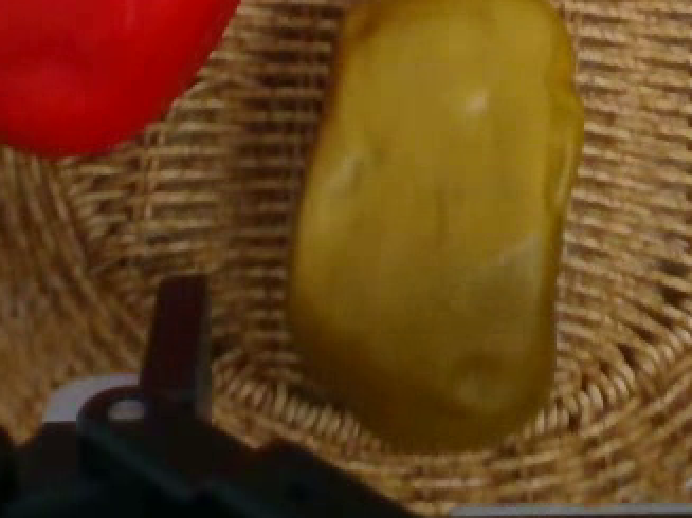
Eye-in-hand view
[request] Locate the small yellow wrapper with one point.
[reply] I can't find the small yellow wrapper in this picture.
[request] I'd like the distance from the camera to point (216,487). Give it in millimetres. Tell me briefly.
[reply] Somewhere near 118 millimetres.
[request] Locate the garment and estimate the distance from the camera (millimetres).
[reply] This photo doesn't show any garment.
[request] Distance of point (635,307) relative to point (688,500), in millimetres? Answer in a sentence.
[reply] They're about 43 millimetres apart.
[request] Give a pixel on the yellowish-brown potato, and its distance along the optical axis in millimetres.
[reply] (443,210), 235 millimetres
